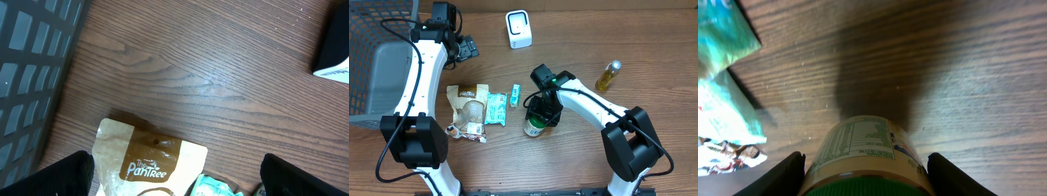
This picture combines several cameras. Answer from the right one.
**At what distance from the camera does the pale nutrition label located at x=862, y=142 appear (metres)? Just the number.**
0.082

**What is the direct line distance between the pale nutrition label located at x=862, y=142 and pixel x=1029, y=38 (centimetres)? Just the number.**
9.0

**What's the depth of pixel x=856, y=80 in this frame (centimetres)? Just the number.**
11.9

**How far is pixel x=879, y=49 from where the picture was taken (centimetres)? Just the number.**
10.1

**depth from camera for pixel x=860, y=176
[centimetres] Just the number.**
6.5

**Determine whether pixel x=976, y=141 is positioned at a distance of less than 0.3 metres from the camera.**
yes

